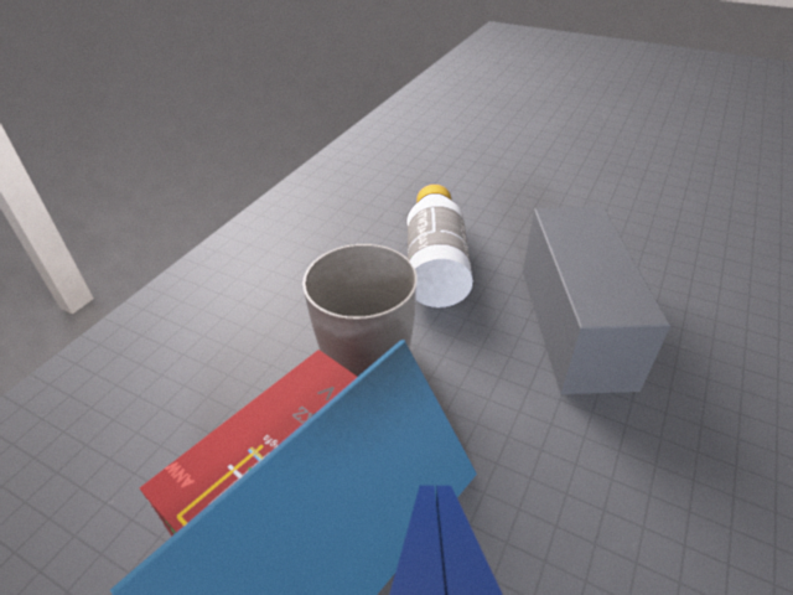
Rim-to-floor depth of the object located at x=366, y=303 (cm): 6.5 cm
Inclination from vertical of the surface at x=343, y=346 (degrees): 4°
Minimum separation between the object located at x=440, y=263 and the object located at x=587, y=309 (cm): 4.5 cm
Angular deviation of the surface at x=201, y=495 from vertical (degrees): 90°
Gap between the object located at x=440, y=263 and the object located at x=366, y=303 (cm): 2.7 cm
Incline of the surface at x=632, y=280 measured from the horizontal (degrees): 0°
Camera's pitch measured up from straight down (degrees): 47°
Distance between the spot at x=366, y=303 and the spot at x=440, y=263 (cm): 5.8 cm
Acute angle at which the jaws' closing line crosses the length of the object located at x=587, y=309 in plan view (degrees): 87°
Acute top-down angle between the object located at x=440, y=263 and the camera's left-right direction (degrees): 89°
